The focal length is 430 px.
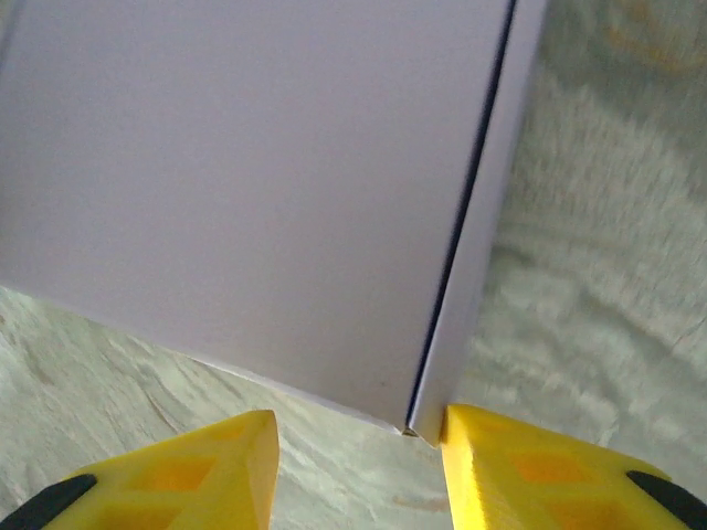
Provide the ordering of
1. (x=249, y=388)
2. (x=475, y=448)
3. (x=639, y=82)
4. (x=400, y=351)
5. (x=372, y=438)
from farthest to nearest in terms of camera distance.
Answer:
1. (x=249, y=388)
2. (x=372, y=438)
3. (x=639, y=82)
4. (x=400, y=351)
5. (x=475, y=448)

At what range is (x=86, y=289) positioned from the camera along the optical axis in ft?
0.441

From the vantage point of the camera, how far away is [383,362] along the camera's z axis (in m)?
0.103

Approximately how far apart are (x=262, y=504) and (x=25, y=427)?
26.3cm

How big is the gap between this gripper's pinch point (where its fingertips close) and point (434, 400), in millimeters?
19

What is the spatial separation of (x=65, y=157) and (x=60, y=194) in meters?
0.013

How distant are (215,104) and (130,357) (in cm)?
15.5

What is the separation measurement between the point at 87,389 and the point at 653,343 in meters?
0.267

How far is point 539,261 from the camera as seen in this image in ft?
0.473

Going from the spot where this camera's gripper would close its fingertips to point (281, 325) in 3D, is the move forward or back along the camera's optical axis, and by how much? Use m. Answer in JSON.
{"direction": "forward", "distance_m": 0.019}

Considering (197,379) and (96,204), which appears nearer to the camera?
(96,204)

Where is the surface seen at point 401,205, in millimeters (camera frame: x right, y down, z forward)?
(11, -15, 106)

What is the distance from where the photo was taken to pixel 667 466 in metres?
0.133

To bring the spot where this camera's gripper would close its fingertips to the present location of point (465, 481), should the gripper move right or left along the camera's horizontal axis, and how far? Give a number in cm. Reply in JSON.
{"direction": "right", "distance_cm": 1.8}

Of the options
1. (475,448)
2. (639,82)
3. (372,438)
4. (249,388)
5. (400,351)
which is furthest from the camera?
(249,388)

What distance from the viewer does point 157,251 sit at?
0.127 metres

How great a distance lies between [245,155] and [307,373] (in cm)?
6.3

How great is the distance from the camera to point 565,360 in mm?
143

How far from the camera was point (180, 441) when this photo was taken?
76 mm

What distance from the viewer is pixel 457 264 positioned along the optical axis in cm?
10.2

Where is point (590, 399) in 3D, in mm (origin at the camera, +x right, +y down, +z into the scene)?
(77, 44, 141)

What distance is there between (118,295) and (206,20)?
0.288ft

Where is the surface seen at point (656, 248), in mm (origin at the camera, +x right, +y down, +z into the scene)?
(92, -5, 131)

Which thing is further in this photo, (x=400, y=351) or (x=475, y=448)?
(x=400, y=351)

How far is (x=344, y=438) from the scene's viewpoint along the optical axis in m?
0.177

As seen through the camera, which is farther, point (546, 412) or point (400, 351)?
point (546, 412)

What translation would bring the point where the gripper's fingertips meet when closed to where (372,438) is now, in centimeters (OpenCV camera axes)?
(0.6, 3.4, 7.8)
